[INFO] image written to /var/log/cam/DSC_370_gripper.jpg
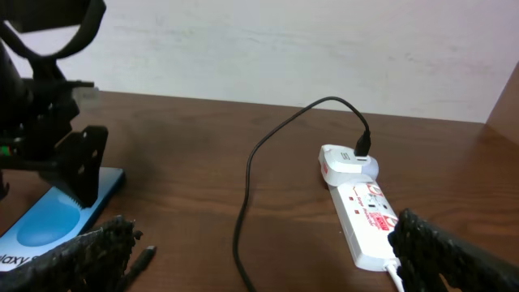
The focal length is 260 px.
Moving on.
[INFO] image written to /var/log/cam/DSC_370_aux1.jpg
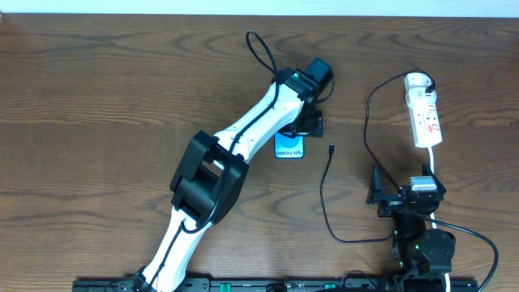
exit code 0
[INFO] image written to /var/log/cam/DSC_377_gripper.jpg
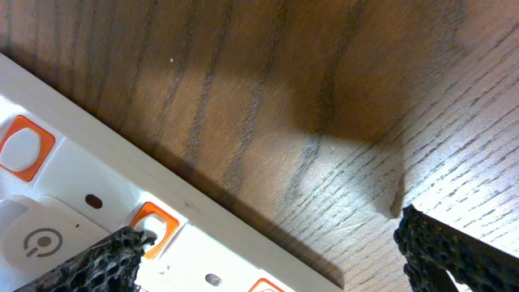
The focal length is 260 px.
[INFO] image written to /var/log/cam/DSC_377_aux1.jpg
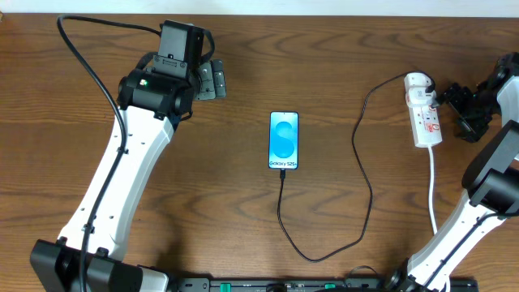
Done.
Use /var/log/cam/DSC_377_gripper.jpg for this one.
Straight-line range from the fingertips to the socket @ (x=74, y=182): 70 millimeters.
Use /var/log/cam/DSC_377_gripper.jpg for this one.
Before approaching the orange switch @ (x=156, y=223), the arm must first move 38 millimeters left and 3 millimeters up.
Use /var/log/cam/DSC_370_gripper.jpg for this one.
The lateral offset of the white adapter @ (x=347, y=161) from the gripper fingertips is 119 millimeters right.
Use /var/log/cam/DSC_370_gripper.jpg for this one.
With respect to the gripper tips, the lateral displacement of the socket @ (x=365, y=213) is 124 millimeters right.
